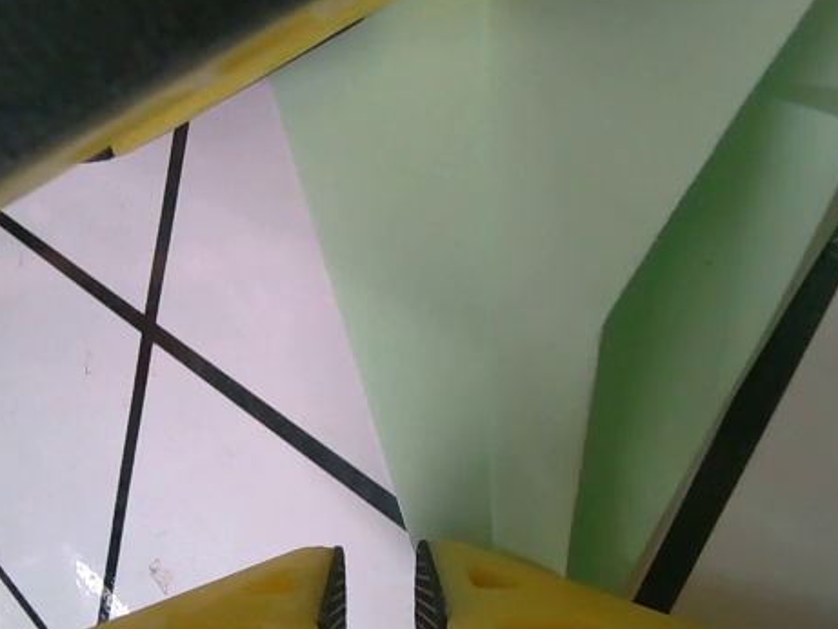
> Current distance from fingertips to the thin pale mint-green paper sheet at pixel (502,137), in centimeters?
Distance is 5.8 centimeters.
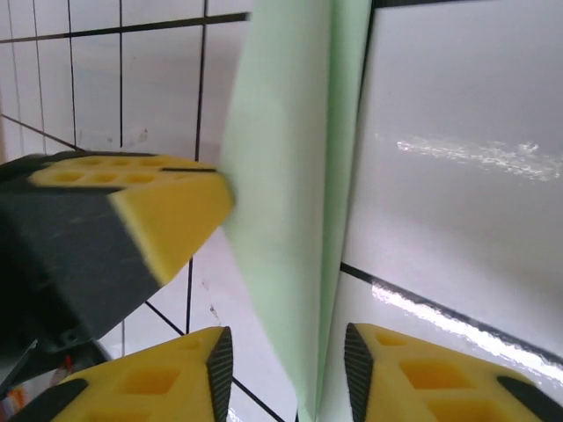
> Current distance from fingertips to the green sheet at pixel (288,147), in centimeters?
Distance is 6.4 centimeters.
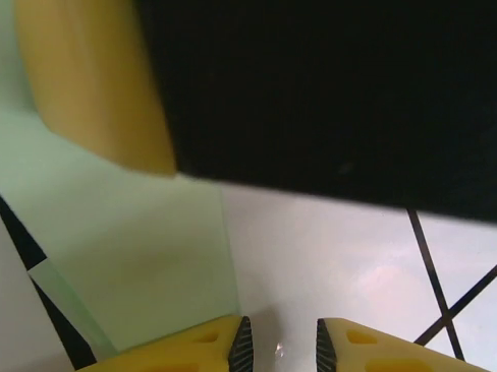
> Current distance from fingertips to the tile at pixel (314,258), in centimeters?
Distance is 2.4 centimeters.
